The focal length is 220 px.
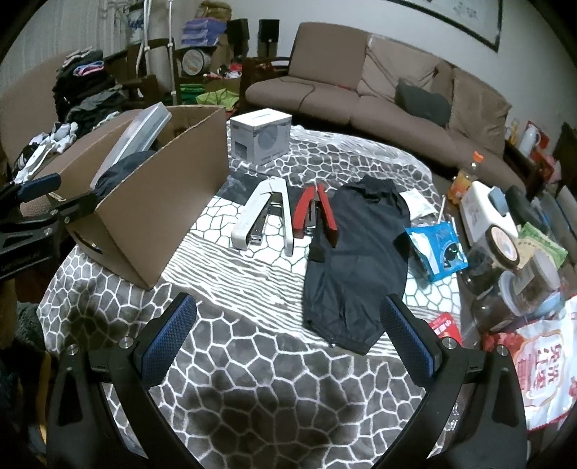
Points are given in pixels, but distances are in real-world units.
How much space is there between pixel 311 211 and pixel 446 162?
3.326 ft

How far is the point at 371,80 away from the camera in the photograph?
3.766 feet

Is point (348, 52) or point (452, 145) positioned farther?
point (348, 52)

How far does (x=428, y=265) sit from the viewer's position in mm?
299

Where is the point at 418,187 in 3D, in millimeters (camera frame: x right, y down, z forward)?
(341, -119, 497)

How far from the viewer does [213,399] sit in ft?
0.601

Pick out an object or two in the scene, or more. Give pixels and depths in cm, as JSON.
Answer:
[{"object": "blue packet", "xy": [436, 248], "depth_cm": 32.2}, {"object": "small grey box", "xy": [260, 139], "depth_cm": 42.7}, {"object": "dark garment", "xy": [355, 260], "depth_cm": 31.9}]

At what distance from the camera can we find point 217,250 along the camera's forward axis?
0.320 metres

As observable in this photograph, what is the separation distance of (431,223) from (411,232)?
0.354 ft

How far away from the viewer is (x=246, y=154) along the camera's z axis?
1.490 feet

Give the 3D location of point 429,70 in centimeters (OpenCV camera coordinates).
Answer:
(95.5, -108.5, 96.0)

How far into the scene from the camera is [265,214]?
347 millimetres

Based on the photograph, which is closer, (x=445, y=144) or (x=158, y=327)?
(x=158, y=327)

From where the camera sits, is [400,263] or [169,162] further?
[400,263]

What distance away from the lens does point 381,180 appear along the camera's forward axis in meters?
0.423

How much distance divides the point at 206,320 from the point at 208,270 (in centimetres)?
7.5

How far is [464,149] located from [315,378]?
1318 mm

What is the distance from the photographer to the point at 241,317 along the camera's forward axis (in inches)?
10.08
